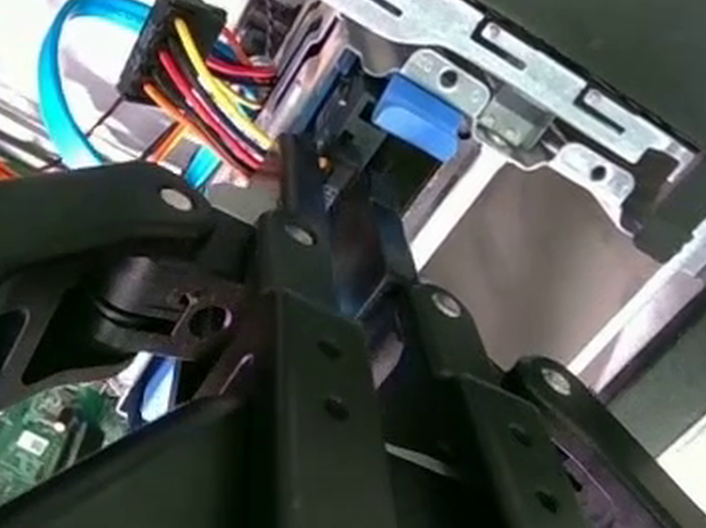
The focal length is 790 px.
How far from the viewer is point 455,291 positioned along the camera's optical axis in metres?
0.299

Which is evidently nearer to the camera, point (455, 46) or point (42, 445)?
point (455, 46)

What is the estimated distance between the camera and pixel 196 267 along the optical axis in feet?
0.358

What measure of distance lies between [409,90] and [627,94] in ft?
0.123

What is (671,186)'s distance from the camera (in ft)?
0.500

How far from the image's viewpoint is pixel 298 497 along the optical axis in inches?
2.78

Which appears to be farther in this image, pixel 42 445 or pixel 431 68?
pixel 42 445

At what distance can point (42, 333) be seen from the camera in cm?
9.8

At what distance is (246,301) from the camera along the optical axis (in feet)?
0.354

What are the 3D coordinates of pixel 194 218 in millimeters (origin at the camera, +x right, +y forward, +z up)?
(-22, 109, 6)

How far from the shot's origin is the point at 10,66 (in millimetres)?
300

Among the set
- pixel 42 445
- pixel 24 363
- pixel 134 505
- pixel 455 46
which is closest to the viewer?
pixel 134 505

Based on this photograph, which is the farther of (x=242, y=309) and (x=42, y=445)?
(x=42, y=445)

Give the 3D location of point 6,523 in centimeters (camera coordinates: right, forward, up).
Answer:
(-2.9, 6.3, -2.1)

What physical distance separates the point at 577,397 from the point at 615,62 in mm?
56

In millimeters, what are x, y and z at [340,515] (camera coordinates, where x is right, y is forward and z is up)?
(-1, 71, -23)

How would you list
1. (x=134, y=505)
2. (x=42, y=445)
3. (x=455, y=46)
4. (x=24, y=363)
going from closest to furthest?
(x=134, y=505), (x=24, y=363), (x=455, y=46), (x=42, y=445)

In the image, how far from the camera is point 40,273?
0.287 ft

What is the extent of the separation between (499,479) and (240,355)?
0.034m

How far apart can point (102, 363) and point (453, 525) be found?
53 millimetres

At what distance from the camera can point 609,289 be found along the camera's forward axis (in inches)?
7.32

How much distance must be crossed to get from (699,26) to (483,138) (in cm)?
4.1

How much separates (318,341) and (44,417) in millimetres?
311
